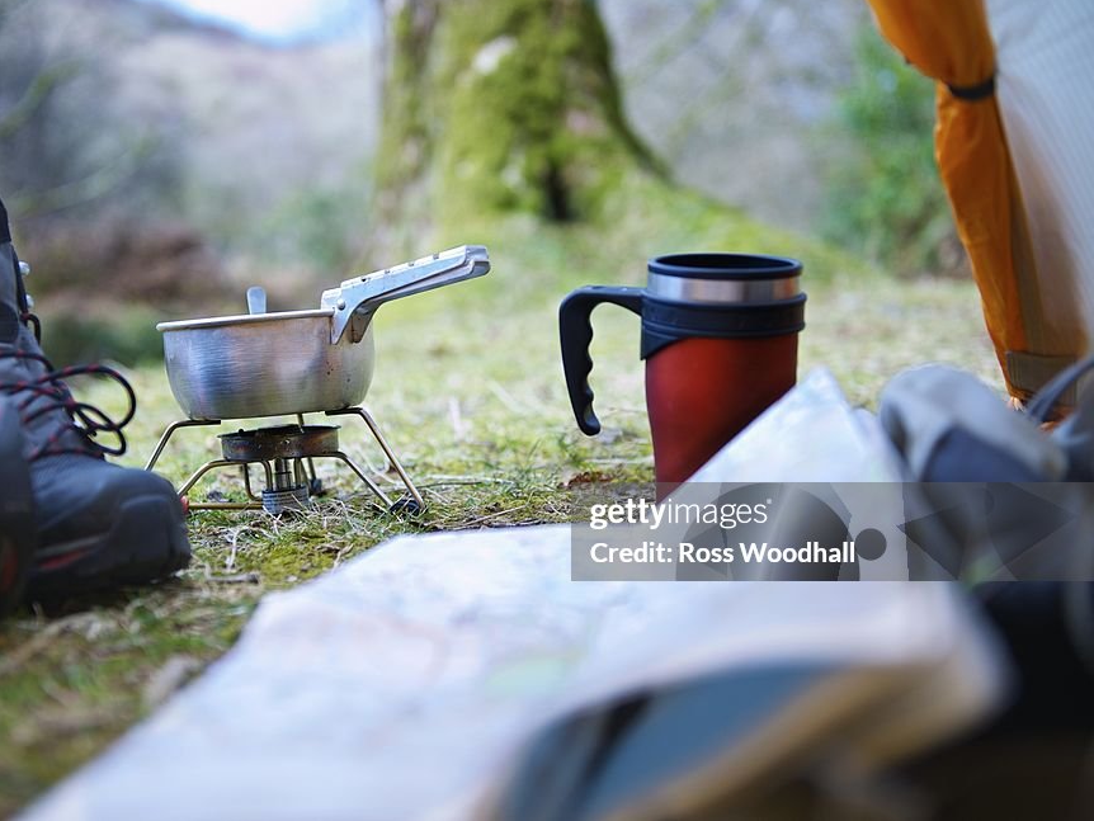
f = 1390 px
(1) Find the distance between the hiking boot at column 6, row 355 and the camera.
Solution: 760 mm
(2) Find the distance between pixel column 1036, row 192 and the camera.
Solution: 862 mm
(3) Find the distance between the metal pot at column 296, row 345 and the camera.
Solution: 788 mm
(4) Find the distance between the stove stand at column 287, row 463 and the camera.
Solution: 884 mm
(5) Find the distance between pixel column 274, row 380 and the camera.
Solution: 785 mm
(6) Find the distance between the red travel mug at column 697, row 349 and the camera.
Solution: 727 mm
